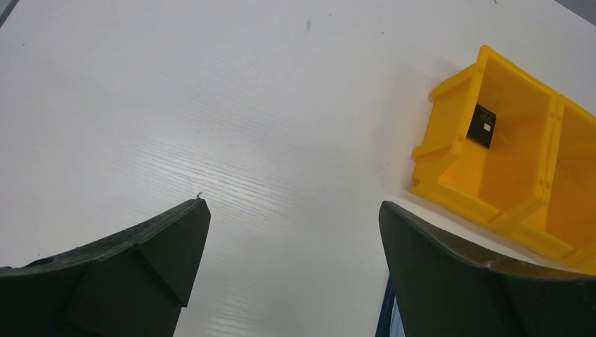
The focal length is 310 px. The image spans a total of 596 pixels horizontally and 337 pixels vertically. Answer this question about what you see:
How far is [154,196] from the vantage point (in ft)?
0.947

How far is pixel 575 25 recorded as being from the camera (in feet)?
1.714

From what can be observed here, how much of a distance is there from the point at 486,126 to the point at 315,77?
24.9 cm

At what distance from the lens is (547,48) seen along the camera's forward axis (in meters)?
0.492

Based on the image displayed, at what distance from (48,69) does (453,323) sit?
14.49 inches

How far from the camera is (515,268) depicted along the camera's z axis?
0.068m

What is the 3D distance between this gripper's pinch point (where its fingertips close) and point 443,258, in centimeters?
8.2

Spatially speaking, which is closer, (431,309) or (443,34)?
(431,309)

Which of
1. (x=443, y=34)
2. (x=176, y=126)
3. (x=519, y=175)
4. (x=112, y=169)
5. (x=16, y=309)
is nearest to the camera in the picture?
(x=16, y=309)

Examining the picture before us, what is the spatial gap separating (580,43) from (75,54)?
0.739 metres

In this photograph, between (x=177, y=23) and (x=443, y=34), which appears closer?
(x=177, y=23)

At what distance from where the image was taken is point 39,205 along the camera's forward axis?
0.261m

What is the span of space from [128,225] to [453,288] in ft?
0.933

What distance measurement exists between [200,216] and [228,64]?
9.44 inches

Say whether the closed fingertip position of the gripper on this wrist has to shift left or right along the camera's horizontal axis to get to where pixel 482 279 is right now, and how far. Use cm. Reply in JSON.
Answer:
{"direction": "right", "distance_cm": 4.2}

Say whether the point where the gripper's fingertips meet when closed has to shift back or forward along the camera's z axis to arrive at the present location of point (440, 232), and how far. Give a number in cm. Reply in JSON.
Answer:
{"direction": "back", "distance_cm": 4.9}

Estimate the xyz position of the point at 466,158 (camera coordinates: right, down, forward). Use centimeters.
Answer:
(21.8, -1.8, 40.2)

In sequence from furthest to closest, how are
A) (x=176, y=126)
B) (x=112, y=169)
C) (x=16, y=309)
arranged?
(x=176, y=126) → (x=112, y=169) → (x=16, y=309)

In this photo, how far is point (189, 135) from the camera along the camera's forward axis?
0.307 meters

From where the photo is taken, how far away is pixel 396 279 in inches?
4.75

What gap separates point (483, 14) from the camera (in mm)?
462

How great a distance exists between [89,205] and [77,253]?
0.231 m

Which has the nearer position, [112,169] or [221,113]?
[112,169]

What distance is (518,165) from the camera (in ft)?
1.187

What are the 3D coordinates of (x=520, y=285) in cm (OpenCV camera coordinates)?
(3.7, 1.9, 5.1)

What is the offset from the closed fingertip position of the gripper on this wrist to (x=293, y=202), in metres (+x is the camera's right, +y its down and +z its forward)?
(-0.005, 0.016, 0.177)

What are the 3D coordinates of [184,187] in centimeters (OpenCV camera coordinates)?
(-11.5, 1.5, 29.8)
